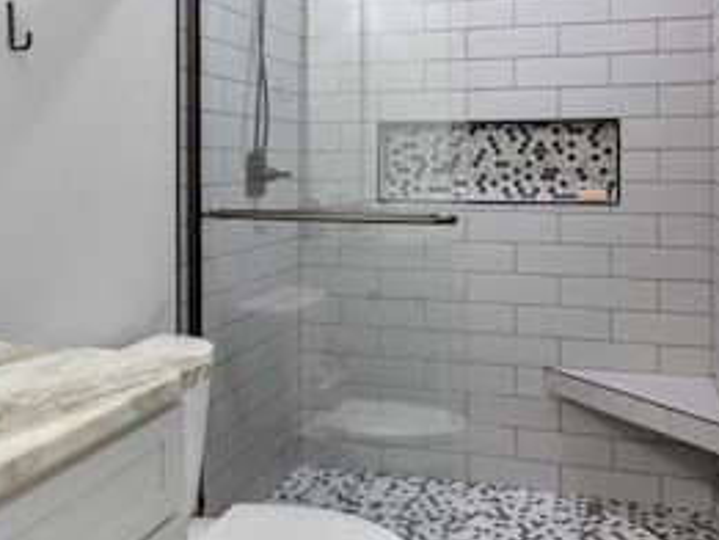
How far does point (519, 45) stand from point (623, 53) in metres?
0.37

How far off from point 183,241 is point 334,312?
502 millimetres

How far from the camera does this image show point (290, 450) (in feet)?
8.81

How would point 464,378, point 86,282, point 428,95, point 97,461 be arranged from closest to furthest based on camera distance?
1. point 97,461
2. point 86,282
3. point 428,95
4. point 464,378

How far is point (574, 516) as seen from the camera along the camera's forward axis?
121 inches

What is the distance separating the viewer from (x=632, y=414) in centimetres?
286

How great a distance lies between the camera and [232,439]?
8.57 ft

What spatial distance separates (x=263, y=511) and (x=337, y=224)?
2.66ft

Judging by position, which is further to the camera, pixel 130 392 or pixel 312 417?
pixel 312 417

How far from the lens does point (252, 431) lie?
265 cm

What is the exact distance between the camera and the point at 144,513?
1.23 m

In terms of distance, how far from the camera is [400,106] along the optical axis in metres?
2.45

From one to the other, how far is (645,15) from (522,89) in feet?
1.66

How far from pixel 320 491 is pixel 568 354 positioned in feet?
3.61

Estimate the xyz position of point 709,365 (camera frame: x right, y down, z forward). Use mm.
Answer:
(1217, 317, 3073)

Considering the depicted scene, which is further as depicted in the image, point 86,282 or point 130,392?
point 86,282

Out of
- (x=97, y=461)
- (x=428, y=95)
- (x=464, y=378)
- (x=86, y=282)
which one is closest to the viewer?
(x=97, y=461)

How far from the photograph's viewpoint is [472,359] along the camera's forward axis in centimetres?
327

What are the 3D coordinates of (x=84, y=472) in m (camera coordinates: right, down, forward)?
(-0.35, 0.25, 1.08)

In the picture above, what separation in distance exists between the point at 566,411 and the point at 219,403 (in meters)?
1.35

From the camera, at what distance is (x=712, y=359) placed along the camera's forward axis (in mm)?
3059

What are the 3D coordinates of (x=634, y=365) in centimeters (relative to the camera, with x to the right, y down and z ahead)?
(98, 33, 315)

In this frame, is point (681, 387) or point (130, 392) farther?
point (681, 387)
